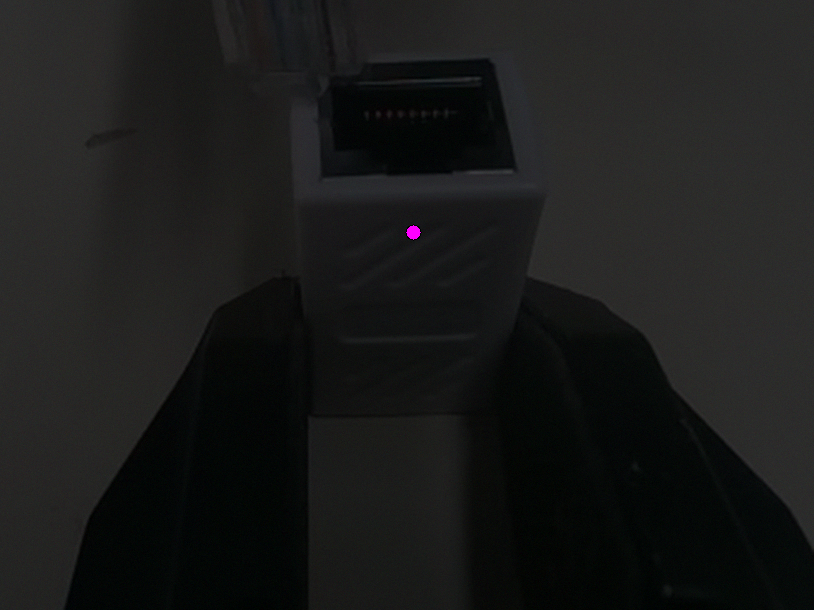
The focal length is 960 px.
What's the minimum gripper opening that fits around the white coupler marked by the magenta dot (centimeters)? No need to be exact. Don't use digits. two centimetres
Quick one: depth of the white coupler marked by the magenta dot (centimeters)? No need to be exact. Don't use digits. eight centimetres
